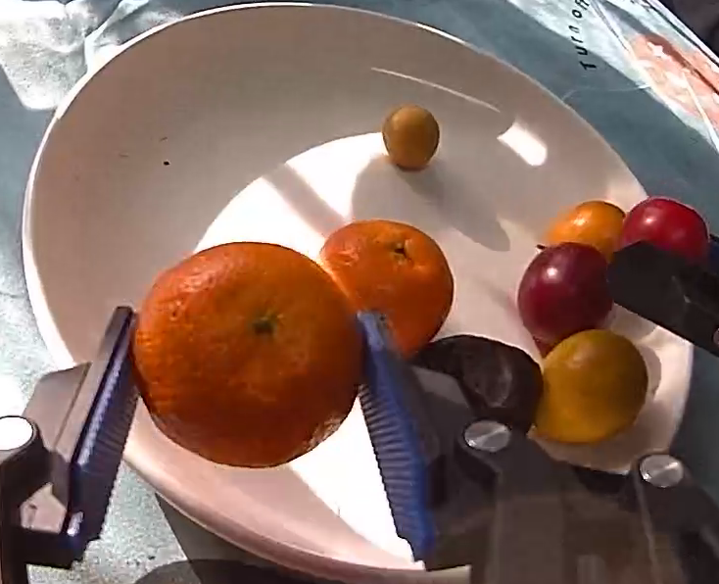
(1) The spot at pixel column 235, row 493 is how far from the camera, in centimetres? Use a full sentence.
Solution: From the lens, the spot at pixel column 235, row 493 is about 14.7 centimetres away.
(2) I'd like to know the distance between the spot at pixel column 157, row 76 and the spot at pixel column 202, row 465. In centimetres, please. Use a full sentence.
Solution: The straight-line distance between the spot at pixel column 157, row 76 and the spot at pixel column 202, row 465 is 15.9 centimetres.
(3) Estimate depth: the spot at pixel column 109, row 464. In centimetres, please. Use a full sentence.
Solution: From the lens, the spot at pixel column 109, row 464 is about 8.5 centimetres away.
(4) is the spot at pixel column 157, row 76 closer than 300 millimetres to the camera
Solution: Yes.
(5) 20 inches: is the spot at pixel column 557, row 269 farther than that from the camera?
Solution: No.
